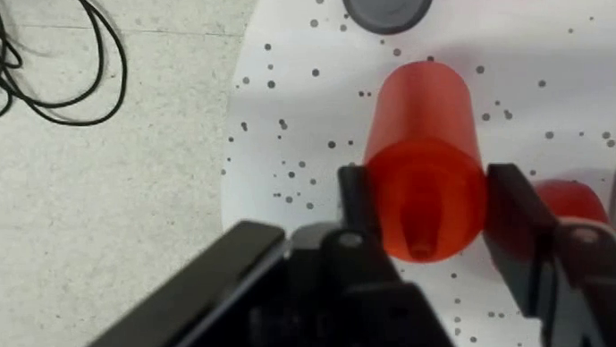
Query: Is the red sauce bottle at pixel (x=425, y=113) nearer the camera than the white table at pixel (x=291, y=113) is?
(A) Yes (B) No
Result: A
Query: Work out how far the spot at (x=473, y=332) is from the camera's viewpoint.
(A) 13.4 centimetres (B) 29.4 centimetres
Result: B
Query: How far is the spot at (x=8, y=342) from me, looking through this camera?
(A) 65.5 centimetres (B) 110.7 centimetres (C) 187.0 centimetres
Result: B
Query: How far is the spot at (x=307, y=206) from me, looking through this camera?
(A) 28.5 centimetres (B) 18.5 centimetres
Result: A
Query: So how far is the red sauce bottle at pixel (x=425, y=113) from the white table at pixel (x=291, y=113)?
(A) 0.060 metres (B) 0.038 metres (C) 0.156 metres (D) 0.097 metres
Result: D
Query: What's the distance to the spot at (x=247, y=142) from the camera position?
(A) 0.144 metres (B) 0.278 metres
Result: B
